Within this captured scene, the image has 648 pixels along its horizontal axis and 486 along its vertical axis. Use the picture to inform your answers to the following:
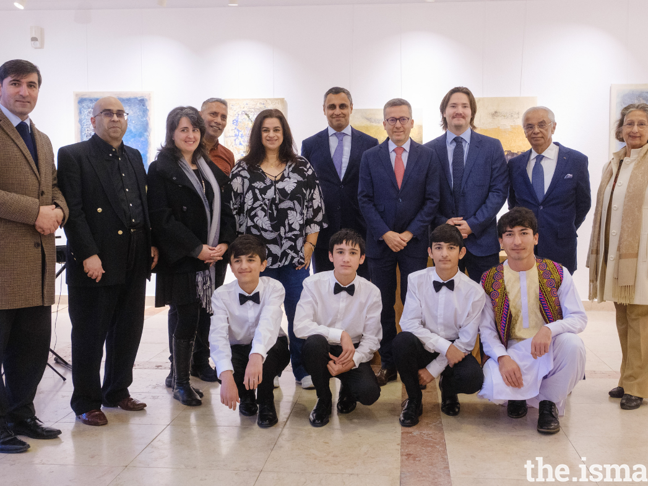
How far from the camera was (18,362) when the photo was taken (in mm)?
3104

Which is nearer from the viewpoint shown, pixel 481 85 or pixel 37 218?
pixel 37 218

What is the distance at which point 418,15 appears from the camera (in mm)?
6720

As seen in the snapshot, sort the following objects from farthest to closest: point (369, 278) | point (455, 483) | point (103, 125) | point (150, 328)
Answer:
1. point (150, 328)
2. point (369, 278)
3. point (103, 125)
4. point (455, 483)

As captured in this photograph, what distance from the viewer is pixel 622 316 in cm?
386

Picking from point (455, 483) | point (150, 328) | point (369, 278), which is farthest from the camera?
point (150, 328)

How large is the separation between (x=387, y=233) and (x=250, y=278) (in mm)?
963

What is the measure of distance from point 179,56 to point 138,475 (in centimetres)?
534

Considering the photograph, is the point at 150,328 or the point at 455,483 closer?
the point at 455,483

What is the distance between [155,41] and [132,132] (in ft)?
3.52

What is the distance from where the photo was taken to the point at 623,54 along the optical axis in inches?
259

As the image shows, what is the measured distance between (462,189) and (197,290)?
180 centimetres

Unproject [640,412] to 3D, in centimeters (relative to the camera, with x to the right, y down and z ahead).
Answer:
(183, 98, 357)

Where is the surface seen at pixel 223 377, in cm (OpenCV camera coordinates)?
(-52, 69, 315)

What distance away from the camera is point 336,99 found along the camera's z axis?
4.16 metres

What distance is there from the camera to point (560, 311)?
3.38m

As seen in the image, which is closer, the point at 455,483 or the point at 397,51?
the point at 455,483

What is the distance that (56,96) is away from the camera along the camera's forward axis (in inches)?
278

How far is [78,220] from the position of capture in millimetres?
3211

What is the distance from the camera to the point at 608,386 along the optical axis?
409cm

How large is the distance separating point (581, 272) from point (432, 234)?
3.93 metres

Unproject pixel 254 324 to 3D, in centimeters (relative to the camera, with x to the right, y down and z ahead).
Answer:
(-40, 46, 347)

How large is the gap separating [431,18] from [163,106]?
3186mm
